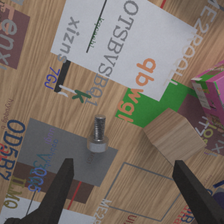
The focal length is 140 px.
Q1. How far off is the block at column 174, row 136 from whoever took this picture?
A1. about 16.8 cm

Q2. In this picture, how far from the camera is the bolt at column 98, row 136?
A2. about 19.4 cm

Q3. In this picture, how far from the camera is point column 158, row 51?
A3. about 18.6 cm

